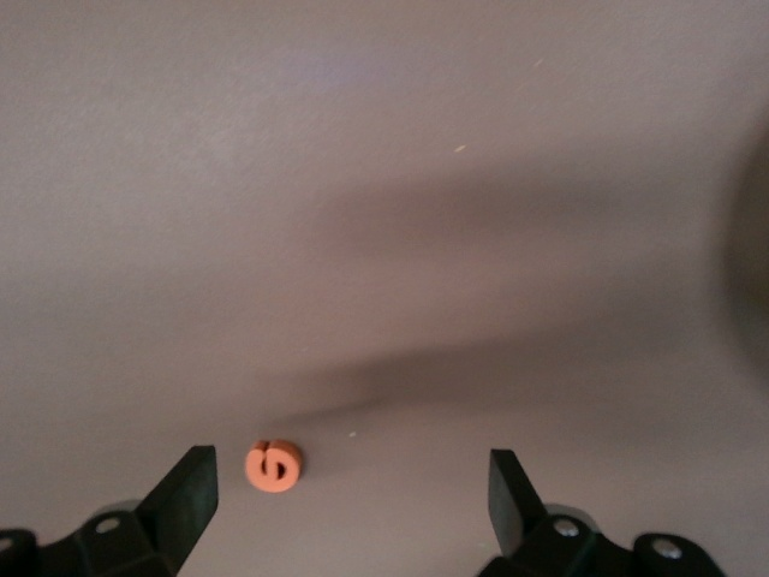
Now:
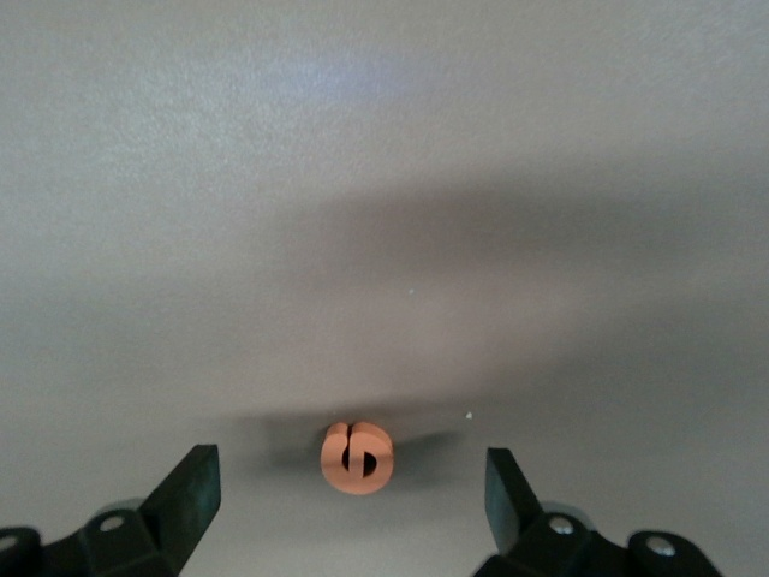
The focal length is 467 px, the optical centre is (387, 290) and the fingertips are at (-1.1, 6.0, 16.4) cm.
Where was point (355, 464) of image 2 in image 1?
[271, 470]
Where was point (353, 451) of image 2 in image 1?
[269, 461]
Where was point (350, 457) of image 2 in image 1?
[267, 466]
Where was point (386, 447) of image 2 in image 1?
[293, 459]
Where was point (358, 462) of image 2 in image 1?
[273, 469]
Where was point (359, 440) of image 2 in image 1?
[273, 454]
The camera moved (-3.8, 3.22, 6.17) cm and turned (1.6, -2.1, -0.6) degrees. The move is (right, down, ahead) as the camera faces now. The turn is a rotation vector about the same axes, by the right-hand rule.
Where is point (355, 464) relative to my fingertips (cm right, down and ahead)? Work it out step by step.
In image 1: (271, 470)
Lens distortion: small
Without the rotation = (271, 470) rotated by (-1.6, 2.1, 0.6) degrees = (286, 482)
Shift in x = 286 - 355 = -69 px
Pixels from centre = 286 - 387 = -101 px
Depth = (focal length * move right - pixels from centre * move ahead) / shift = (467 * (-3.8) - (-101) * 6.17) / (-69) = (-1774.6 - (-623.17)) / (-69) = -1151.43 / (-69) = 16.7 cm
Right of the camera = (x - centre x) * depth / focal length = (355 - 387) * 16.7 / 467 = -1.1 cm
Down from the camera = (y - centre y) * depth / focal length = (464 - 290) * 16.7 / 467 = 6.2 cm
Offset = (right, down, depth) - fingertips = (-1.1, 6.2, 16.7) - (-1.1, 6.0, 16.4) = (0.0, 0.2, 0.3) cm
Between the fingers? yes
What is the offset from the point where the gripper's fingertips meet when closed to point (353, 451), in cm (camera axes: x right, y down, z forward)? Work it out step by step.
In image 1: (269, 461)
Lens distortion: small
Without the rotation = (269, 461) rotated by (-1.6, 2.1, 0.6) degrees = (284, 473)
Shift in x = 284 - 353 = -69 px
Pixels from centre = 284 - 387 = -103 px
Depth = (focal length * move right - pixels from centre * move ahead) / shift = (467 * (-3.8) - (-103) * 6.17) / (-69) = (-1774.6 - (-635.51)) / (-69) = -1139.09 / (-69) = 16.5 cm
Right of the camera = (x - centre x) * depth / focal length = (353 - 387) * 16.5 / 467 = -1.2 cm
Down from the camera = (y - centre y) * depth / focal length = (451 - 290) * 16.5 / 467 = 5.7 cm
Offset = (right, down, depth) - fingertips = (-1.2, 5.7, 16.5) - (-1.1, 6.0, 16.4) = (-0.1, -0.3, 0.1) cm
Between the fingers? yes
